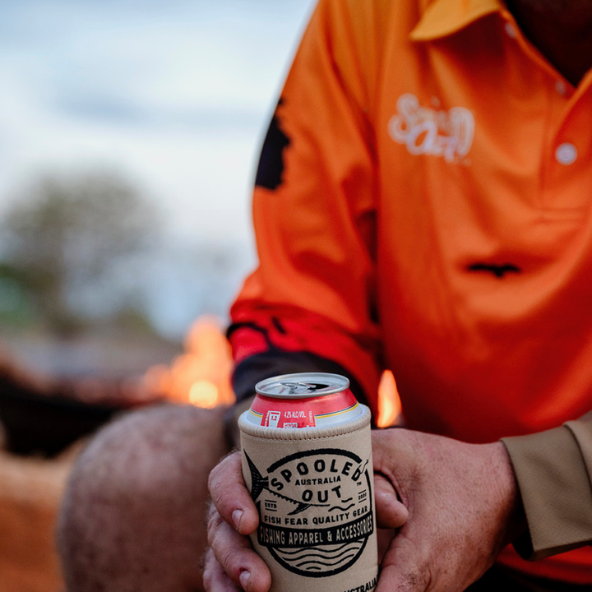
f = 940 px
the can lid located at (x=302, y=386) range from camera: 54.7cm
true distance the drink can located at (x=303, y=401) to the can lid located at (x=302, y=386): 2.6cm
nearer of the surface at (x=441, y=108) and the drink can located at (x=303, y=401): The drink can located at (x=303, y=401)
lens-to-surface at (x=564, y=180) distance: 69.7cm
the surface at (x=485, y=8) distance from lens: 71.4cm
Distance (the surface at (x=403, y=266), the surface at (x=441, y=108)): 12.9cm
the surface at (x=485, y=8) / the surface at (x=564, y=180) distance: 14.5cm
